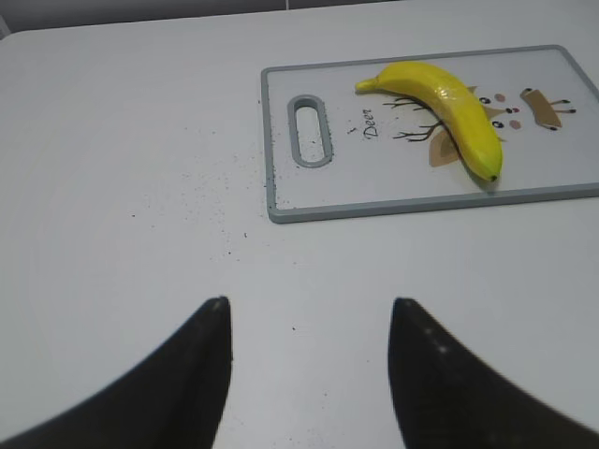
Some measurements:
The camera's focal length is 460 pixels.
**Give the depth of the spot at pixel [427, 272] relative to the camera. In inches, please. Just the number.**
14.7

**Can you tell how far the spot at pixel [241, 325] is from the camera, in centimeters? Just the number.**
35.6

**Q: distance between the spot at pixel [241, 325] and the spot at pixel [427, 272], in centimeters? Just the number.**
15.5

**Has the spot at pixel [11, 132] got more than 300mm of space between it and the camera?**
yes

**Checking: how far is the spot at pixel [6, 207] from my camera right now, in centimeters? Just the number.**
45.0

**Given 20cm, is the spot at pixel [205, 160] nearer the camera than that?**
no

